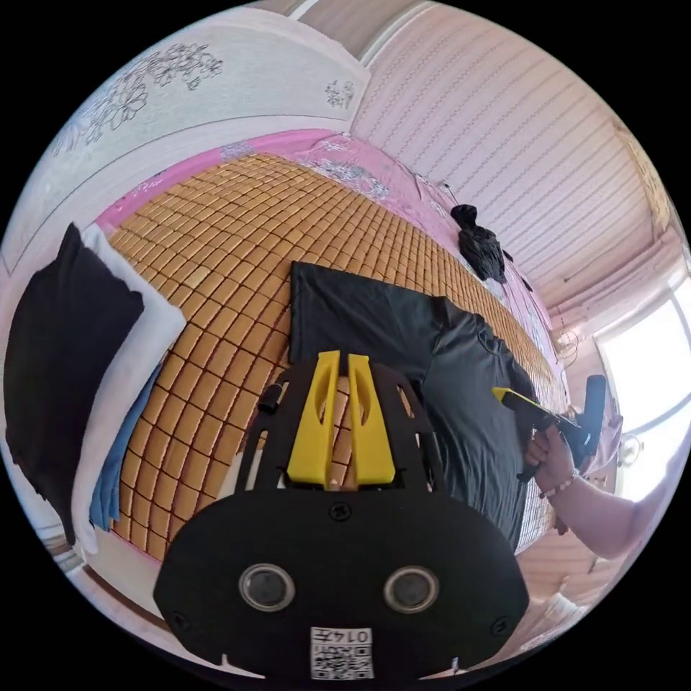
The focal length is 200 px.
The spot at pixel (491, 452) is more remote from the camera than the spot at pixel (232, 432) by 146 mm.
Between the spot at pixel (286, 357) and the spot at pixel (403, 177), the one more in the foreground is the spot at pixel (286, 357).
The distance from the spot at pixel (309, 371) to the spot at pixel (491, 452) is 410 mm.
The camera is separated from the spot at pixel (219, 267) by 215 mm.
